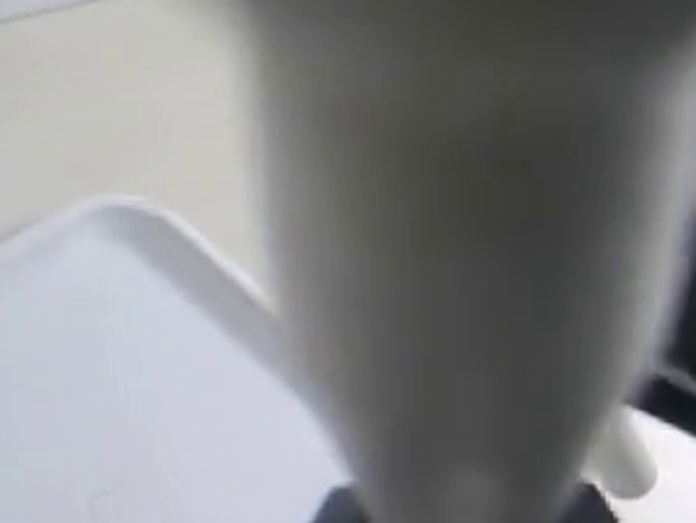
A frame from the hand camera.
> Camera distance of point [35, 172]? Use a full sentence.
Point [35, 172] has a depth from the camera of 47.7 centimeters.
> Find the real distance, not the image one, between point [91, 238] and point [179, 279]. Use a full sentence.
Point [179, 279] lies at a distance from point [91, 238] of about 3.6 centimeters.
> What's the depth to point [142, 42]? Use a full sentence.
Looking through the camera, point [142, 42] is about 53.9 centimeters away.
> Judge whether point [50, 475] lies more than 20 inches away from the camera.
No
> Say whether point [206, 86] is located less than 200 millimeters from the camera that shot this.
No
